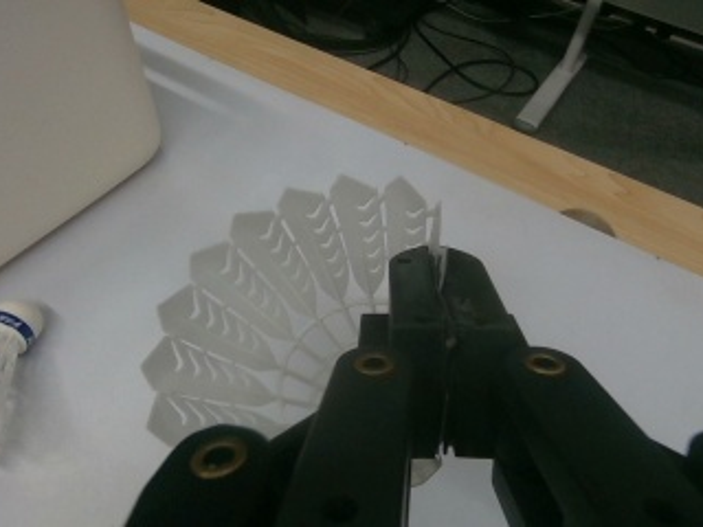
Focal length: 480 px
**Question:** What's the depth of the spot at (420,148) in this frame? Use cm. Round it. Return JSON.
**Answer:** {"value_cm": 41}

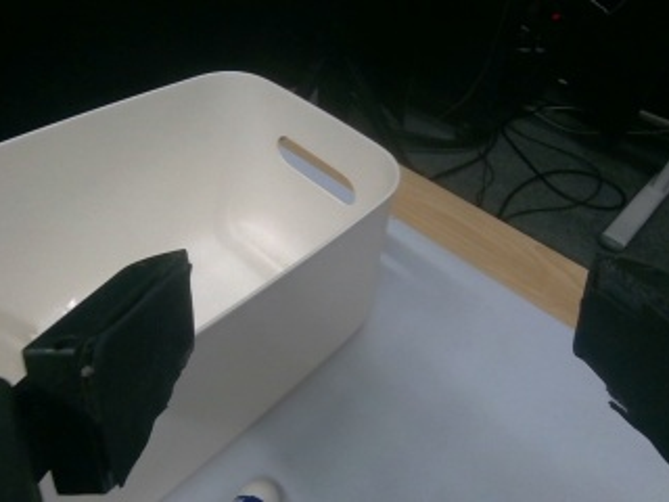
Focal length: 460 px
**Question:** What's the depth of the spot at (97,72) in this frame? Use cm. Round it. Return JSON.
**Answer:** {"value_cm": 111}

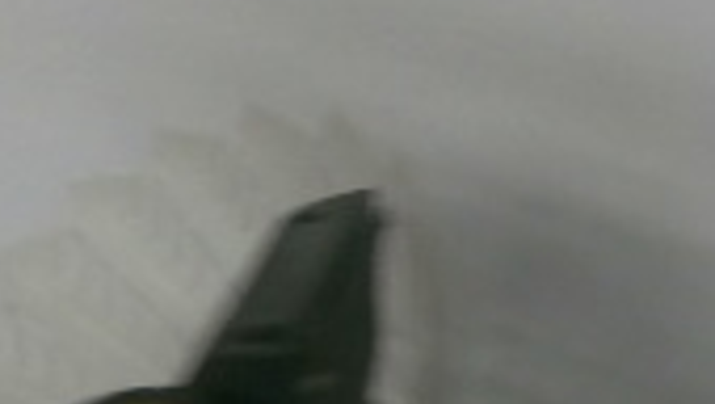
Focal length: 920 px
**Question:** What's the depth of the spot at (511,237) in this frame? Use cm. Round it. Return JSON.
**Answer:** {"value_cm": 17}

